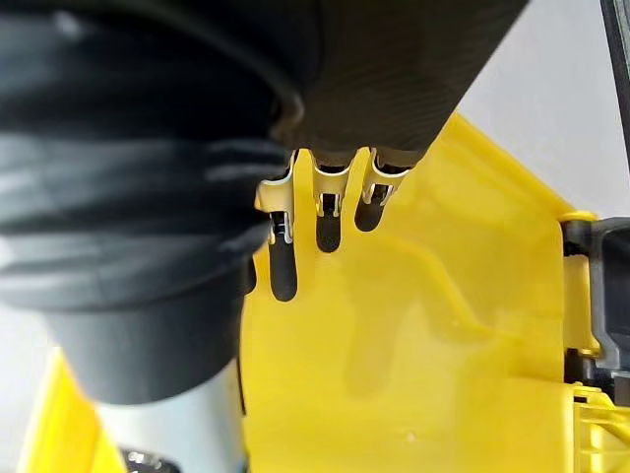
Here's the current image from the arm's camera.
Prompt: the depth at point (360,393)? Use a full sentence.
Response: Point (360,393) sits 200 millimetres from the camera.

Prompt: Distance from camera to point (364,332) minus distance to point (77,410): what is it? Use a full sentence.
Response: Measured from the camera, point (364,332) sits behind point (77,410) by 80 millimetres.

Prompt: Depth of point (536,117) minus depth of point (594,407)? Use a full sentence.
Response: The depth gap between point (594,407) and the farther point (536,117) is 92 millimetres.

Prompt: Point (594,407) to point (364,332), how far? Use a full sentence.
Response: Measured point to point, point (594,407) and point (364,332) are 200 millimetres apart.

